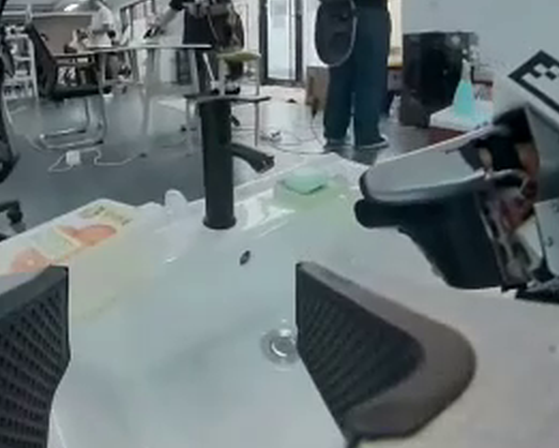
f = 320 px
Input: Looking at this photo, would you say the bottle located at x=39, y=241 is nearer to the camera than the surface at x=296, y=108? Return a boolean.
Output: true
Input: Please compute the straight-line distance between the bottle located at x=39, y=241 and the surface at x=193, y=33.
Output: The actual distance between the bottle located at x=39, y=241 and the surface at x=193, y=33 is close to 232.0 cm.
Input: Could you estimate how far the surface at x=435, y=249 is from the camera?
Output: Looking through the camera, the surface at x=435, y=249 is about 27.0 cm away.
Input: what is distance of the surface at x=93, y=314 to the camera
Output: The scene depth at the surface at x=93, y=314 is 29.7 cm.
